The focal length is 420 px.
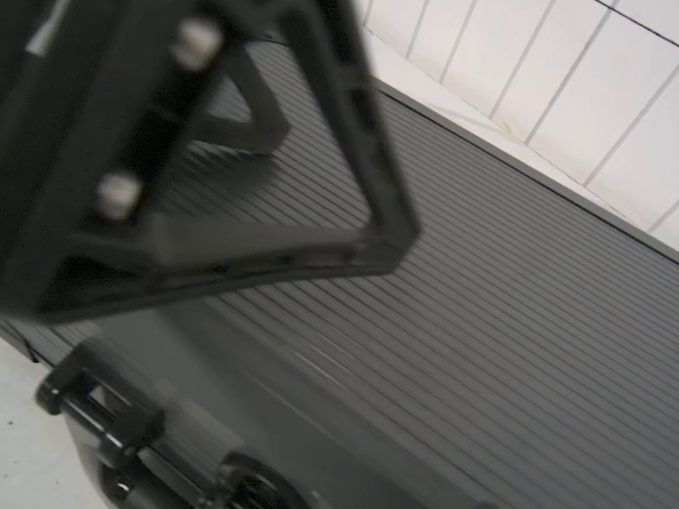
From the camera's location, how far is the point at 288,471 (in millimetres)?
111

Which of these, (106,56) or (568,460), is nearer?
(106,56)

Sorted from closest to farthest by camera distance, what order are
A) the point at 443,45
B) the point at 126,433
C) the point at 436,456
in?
the point at 436,456, the point at 126,433, the point at 443,45

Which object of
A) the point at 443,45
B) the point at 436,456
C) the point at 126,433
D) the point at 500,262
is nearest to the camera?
the point at 436,456

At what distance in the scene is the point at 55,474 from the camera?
6.86 inches

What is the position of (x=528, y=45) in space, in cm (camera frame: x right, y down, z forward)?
(20.2, -20.5, 45.9)

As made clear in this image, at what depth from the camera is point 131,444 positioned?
133 mm

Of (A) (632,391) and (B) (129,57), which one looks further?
(A) (632,391)

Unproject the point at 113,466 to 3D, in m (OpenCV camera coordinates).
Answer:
(-0.073, 0.064, 0.135)

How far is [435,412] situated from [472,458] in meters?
0.015

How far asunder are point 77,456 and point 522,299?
0.638 feet

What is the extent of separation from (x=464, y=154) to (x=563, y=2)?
0.318 m

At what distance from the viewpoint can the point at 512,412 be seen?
124 mm

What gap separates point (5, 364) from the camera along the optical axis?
20.0 centimetres

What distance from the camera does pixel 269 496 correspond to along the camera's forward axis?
0.112 metres

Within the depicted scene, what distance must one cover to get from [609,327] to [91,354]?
0.189 m

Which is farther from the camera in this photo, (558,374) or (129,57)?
(558,374)

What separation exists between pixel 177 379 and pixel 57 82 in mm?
87

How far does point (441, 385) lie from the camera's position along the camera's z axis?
4.86 inches

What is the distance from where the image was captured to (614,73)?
41.5cm

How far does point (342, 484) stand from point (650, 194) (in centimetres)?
45.6

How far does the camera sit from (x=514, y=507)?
105 mm

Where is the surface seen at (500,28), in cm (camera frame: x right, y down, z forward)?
(17.6, -22.7, 47.4)
